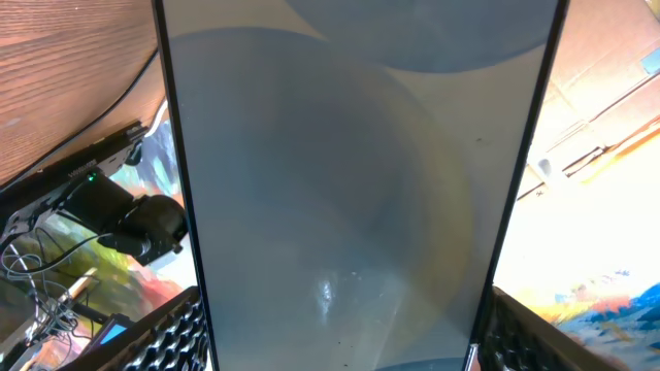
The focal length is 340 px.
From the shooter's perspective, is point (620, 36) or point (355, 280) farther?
point (620, 36)

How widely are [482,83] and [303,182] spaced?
0.044m

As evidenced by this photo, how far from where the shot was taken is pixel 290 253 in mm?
85

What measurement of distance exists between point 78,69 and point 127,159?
24.7 centimetres

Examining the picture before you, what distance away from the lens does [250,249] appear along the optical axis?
3.31 inches

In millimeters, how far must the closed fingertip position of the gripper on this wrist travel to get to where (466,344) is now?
42

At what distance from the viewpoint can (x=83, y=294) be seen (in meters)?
1.361

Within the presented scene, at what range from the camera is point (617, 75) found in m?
0.763

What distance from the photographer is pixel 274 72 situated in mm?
69

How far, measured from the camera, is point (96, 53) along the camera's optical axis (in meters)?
0.316

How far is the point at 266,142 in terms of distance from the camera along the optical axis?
0.244ft

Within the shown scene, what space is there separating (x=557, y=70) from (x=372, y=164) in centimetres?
92.4

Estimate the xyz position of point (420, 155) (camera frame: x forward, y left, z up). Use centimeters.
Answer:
(7.6, -2.0, 0.7)

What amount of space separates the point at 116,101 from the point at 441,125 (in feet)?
1.533

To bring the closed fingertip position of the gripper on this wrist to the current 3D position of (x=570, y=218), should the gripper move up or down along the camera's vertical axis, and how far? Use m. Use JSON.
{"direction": "down", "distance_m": 0.059}

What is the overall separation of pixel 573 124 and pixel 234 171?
39.04 inches

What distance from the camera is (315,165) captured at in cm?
7.7

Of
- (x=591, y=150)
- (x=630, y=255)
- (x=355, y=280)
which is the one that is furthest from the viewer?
(x=630, y=255)

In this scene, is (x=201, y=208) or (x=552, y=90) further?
(x=552, y=90)

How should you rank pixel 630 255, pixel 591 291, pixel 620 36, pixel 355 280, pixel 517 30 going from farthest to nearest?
pixel 591 291 > pixel 630 255 > pixel 620 36 > pixel 355 280 > pixel 517 30

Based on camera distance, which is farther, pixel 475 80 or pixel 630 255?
pixel 630 255

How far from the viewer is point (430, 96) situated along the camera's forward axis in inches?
2.81

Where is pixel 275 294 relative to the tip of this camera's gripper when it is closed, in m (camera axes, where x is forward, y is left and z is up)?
(-0.006, 0.014, 0.005)

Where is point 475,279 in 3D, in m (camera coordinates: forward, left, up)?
(0.088, -0.038, -0.025)

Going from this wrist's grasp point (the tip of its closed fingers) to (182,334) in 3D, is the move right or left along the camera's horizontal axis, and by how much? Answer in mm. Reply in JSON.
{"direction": "left", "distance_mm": 34}

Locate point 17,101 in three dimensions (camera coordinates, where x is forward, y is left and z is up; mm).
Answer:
(274, 259, 70)

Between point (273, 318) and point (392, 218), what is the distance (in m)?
0.043
